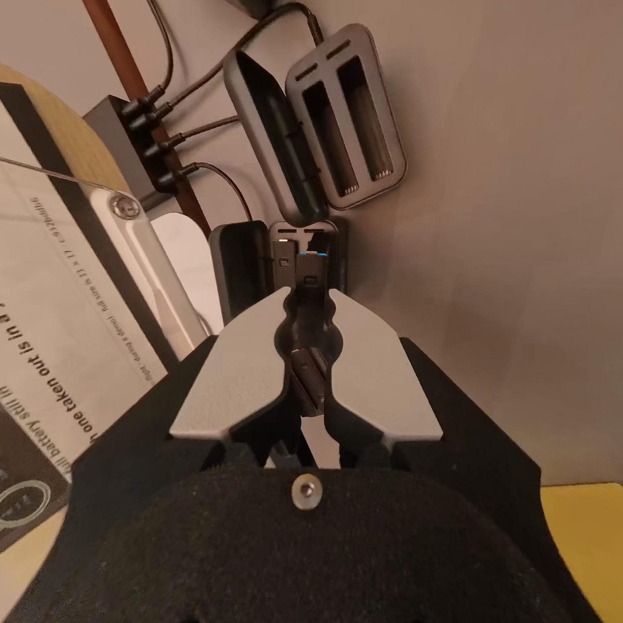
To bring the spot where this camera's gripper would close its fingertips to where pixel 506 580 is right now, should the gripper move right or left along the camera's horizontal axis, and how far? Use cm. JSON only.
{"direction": "right", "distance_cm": 3.1}

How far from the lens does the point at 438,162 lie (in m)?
0.174

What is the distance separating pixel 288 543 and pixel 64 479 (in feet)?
0.442

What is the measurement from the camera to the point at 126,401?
13.2 centimetres

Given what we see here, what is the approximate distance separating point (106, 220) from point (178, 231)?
120 millimetres

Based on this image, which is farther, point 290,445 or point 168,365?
point 290,445

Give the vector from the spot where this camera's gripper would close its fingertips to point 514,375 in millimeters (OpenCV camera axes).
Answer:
(167, 62, 70)

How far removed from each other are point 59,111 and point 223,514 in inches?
7.24

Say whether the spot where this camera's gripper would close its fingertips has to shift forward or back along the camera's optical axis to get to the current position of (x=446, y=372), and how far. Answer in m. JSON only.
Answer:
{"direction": "forward", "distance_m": 0.085}

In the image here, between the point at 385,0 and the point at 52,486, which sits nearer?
the point at 52,486

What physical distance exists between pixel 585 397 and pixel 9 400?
0.354 m

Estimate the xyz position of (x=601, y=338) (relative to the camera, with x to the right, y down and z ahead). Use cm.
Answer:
(20.9, 2.0, 18.8)

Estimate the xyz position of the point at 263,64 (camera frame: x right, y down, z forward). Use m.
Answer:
(-0.032, -0.168, 0.178)

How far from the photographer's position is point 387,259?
0.674ft

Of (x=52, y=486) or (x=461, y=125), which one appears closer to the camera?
(x=52, y=486)

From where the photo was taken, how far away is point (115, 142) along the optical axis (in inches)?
7.78

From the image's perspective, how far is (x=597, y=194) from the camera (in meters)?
0.159

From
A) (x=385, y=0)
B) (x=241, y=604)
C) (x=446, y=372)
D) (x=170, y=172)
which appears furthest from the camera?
(x=446, y=372)

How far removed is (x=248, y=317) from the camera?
0.103 metres

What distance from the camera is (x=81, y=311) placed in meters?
0.122

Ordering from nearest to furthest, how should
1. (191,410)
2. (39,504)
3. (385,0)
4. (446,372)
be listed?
1. (191,410)
2. (39,504)
3. (385,0)
4. (446,372)

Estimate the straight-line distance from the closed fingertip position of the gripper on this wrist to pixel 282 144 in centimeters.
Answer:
8.2

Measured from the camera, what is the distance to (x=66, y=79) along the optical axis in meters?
0.215

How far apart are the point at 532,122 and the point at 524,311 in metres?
0.122

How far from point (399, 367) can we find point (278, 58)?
0.214m

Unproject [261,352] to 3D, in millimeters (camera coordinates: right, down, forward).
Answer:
(-17, 14, 86)

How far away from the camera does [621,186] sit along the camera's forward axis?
15.5cm
